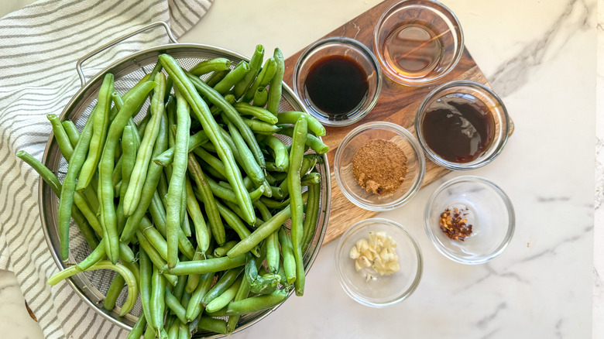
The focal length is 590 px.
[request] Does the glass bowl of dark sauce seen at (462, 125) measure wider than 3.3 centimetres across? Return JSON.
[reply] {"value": true}
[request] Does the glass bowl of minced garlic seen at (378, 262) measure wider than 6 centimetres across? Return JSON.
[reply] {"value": true}
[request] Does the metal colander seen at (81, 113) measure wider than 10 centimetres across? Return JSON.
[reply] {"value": true}
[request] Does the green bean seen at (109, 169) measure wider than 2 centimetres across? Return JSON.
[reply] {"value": false}
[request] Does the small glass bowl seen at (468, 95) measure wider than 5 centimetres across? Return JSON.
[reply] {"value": true}
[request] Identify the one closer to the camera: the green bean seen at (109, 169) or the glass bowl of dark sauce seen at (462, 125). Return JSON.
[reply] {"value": "green bean"}
